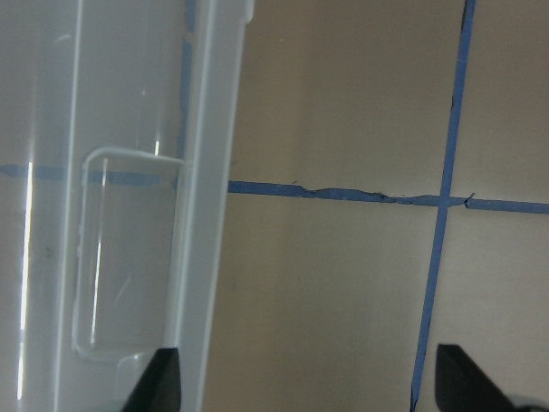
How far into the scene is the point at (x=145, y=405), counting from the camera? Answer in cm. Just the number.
11.1
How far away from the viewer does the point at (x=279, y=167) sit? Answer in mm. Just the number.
360
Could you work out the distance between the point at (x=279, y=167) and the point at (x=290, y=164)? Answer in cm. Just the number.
1.0
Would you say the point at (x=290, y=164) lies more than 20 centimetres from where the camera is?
yes
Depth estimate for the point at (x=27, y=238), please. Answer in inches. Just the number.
13.2
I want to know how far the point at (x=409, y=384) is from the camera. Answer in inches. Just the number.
16.3
